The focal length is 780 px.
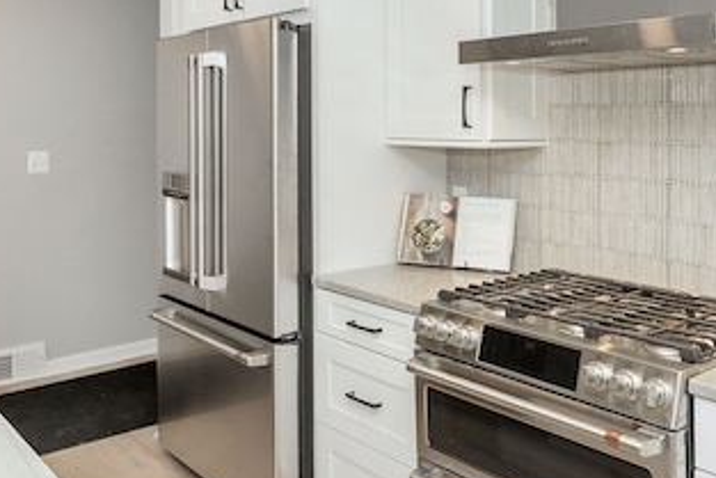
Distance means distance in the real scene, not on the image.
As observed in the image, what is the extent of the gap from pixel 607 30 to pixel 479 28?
2.08 ft

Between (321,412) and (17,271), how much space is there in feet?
7.57

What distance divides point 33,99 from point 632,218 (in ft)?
10.4

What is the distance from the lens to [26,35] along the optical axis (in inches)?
159

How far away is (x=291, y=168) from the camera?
2.53 meters

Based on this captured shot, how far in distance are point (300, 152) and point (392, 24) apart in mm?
572

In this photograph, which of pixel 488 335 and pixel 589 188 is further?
pixel 589 188

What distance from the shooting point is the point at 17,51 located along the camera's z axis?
4.01m

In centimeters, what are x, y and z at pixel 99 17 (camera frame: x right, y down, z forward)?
(-147, -126, 428)

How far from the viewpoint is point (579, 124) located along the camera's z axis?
2.55m

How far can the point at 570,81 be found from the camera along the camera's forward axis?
256cm

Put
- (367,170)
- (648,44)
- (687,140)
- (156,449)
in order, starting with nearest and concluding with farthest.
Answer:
(648,44), (687,140), (367,170), (156,449)

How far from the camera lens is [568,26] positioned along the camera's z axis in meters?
2.06

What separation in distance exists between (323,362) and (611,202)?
1070mm

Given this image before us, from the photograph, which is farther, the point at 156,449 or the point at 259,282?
the point at 156,449

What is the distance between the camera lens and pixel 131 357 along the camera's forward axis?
4653mm

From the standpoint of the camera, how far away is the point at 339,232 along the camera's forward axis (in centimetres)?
270

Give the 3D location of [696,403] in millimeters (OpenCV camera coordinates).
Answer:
(687, 328, 1651)

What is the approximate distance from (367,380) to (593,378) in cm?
88

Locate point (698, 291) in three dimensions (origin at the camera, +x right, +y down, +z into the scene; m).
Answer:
(0.98, 0.14, 2.30)

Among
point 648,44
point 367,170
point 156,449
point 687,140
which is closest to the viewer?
point 648,44

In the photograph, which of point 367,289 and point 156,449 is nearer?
point 367,289

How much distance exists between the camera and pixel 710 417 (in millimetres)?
1633
